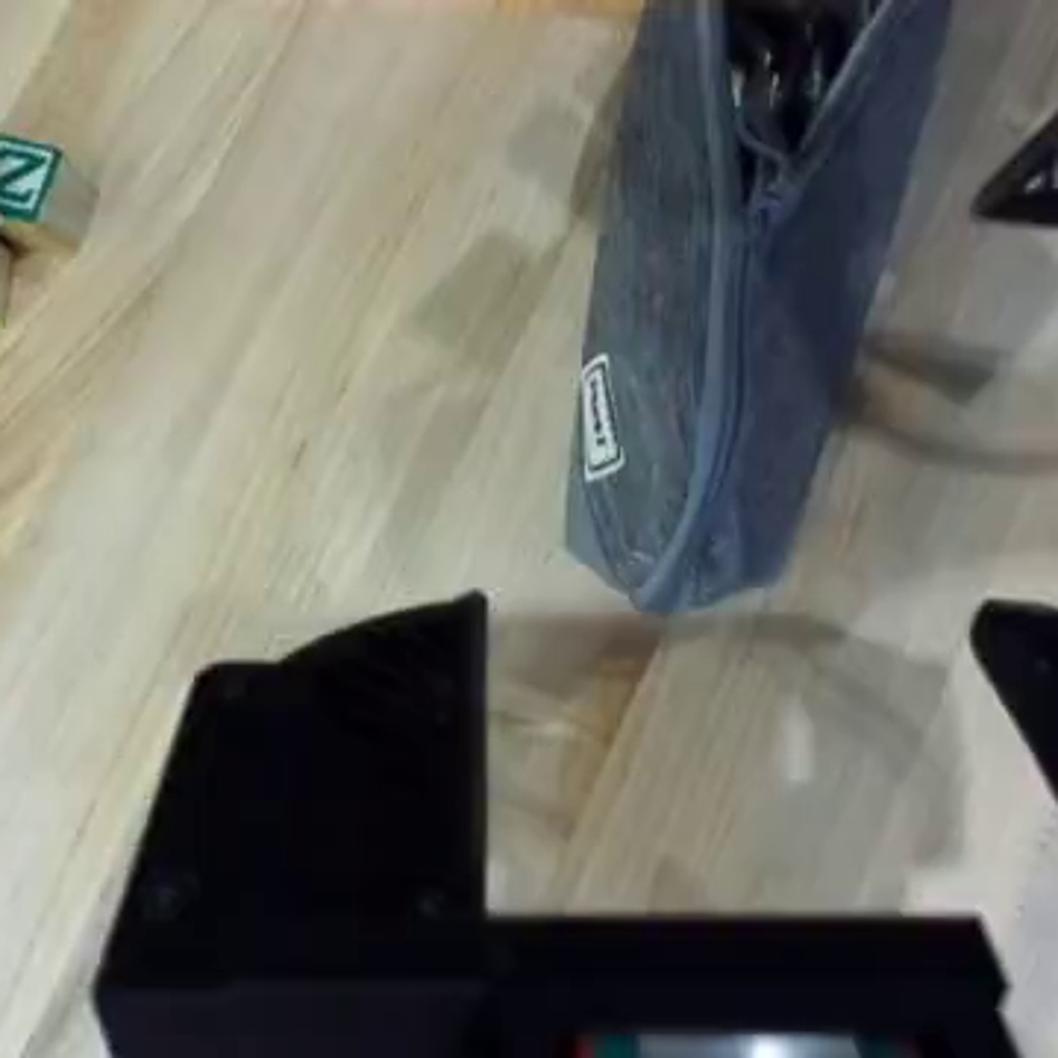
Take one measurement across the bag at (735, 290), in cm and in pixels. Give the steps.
Actual size ≈ 9.3 cm
Endpoints: (596, 255), (861, 322)
Size in the image = sqrt((861 - 596)^2 + (322 - 255)^2) = 273 px
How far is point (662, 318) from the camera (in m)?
0.305
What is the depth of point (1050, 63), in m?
0.392
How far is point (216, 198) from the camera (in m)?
0.412
